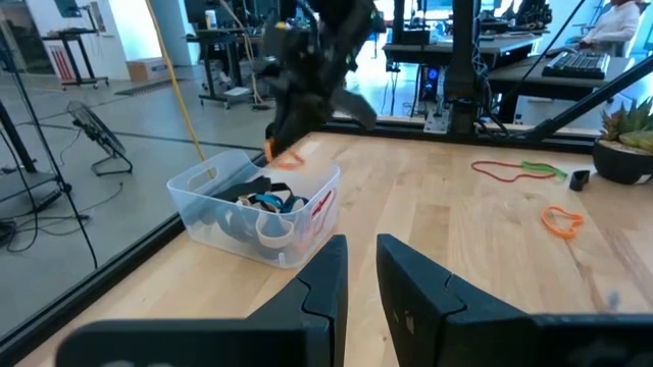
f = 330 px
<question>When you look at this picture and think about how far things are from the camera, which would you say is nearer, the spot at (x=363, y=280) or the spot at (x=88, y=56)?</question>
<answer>spot at (x=363, y=280)</answer>
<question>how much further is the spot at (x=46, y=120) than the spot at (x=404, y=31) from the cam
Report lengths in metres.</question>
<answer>2.71</answer>
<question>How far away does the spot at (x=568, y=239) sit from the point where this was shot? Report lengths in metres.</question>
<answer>0.41</answer>
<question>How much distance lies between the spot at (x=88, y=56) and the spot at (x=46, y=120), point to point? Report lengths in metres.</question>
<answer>1.79</answer>
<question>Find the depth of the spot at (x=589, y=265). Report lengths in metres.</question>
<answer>0.37</answer>
